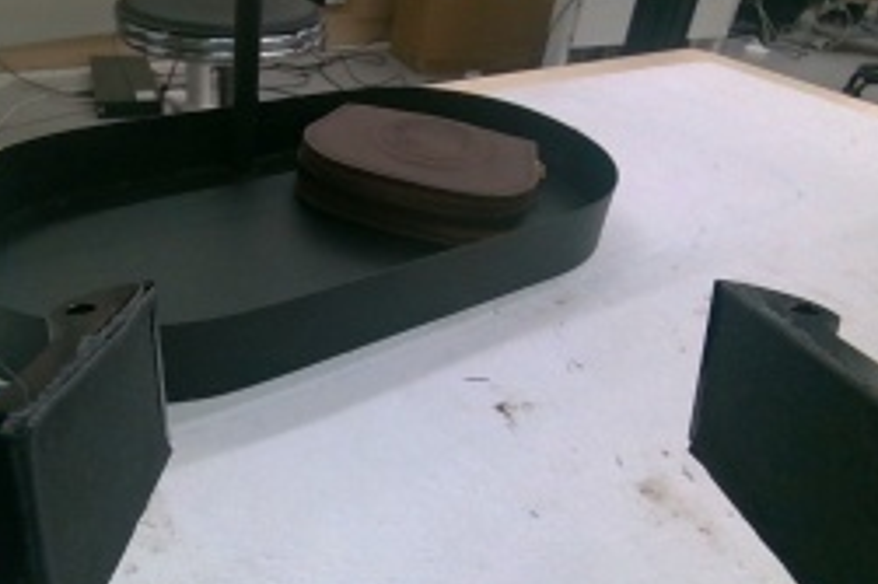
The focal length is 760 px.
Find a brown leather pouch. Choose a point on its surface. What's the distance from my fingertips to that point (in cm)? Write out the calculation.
Where the fingertips would meet: pixel (429, 372), depth ≈ 11.4 cm
Brown leather pouch: pixel (428, 176), depth ≈ 32.3 cm
Ahead = object depth − fingertip depth = 32.3 − 11.4 = 20.9 cm
Right of the fingertips ≈ 1.8 cm
Down from the fingertips ≈ -6.9 cm
Distance = √(ahead² + right² + down²) = √(20.9² + 1.8² + (-6.9)²) = 22.1 cm
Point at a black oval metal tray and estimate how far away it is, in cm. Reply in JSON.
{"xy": [120, 204], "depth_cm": 33.4}
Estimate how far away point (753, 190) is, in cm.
42.2
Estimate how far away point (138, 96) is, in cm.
214.6
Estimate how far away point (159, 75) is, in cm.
229.4
